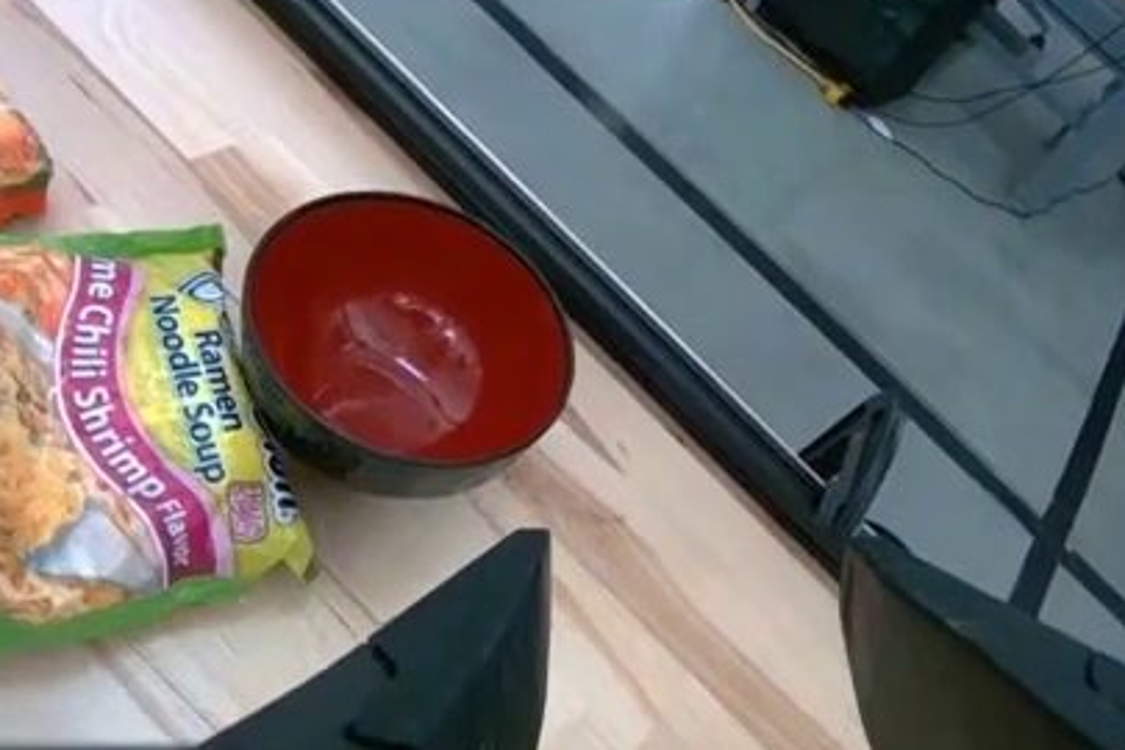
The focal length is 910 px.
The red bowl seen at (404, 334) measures 12 cm across.
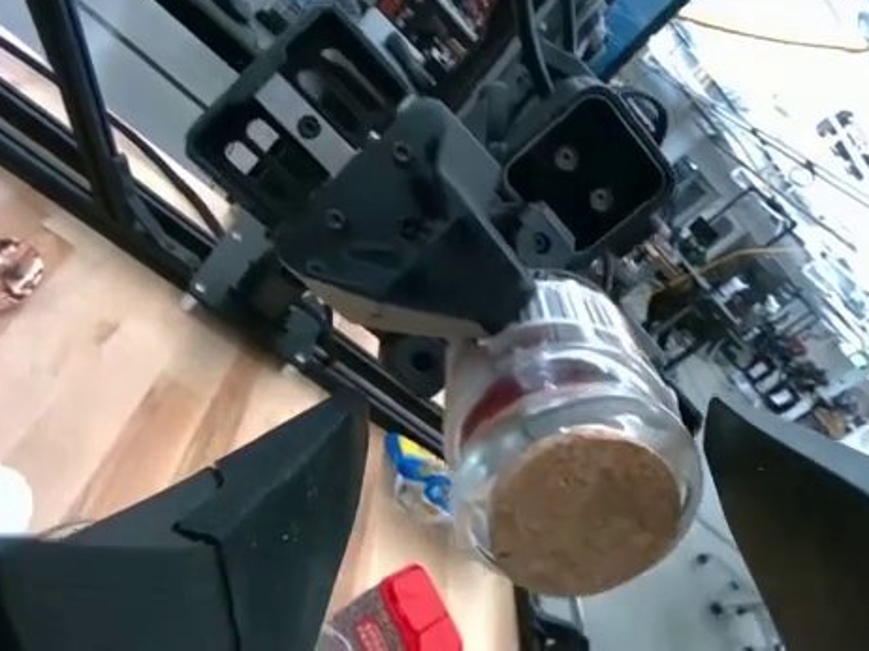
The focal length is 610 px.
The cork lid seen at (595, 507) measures 3 cm across.
